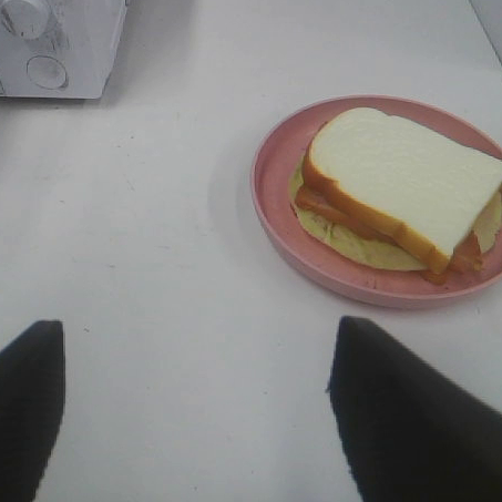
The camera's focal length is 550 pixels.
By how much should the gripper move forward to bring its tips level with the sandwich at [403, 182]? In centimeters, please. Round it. 27 centimeters
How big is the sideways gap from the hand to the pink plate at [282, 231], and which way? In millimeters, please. right: 69 millimeters
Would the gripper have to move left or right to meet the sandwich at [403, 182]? right
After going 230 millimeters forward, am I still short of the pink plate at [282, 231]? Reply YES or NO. YES
